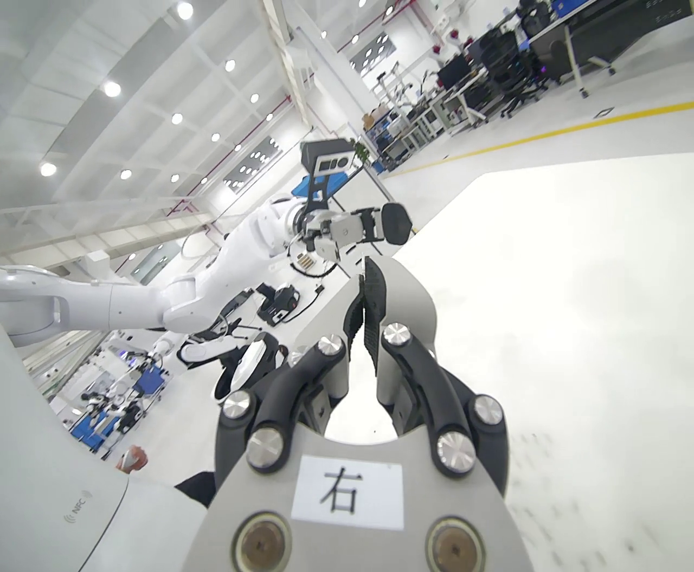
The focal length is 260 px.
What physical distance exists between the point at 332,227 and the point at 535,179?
38.6 centimetres

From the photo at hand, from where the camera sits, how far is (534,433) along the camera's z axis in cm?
19.3

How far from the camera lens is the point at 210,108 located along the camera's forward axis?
4.777 meters

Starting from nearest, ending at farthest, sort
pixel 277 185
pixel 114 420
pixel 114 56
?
pixel 114 56
pixel 114 420
pixel 277 185

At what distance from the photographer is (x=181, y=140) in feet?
15.969

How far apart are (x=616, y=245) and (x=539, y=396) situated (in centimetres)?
18.3

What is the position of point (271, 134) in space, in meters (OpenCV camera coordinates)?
(-1.881, -3.285, 6.063)

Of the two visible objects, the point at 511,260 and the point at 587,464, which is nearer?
the point at 587,464

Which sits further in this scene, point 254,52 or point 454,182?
point 254,52

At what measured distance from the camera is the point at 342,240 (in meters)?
0.350

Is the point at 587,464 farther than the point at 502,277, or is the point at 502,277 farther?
the point at 502,277

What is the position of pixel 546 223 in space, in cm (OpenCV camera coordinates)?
(27.4, -6.8, 35.8)

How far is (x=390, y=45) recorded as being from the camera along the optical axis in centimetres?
580.8

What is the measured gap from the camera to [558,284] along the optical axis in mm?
277

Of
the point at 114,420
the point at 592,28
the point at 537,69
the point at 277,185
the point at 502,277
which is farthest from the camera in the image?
the point at 277,185

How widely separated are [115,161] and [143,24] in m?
2.278

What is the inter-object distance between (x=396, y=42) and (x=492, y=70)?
324.7cm

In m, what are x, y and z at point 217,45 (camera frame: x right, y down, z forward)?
(-2.109, -3.557, 3.822)

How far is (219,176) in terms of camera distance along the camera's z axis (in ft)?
20.016

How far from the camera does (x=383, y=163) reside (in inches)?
234.01

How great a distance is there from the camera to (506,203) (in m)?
0.471

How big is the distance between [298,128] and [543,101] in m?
4.902

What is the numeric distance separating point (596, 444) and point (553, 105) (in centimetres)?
393.0
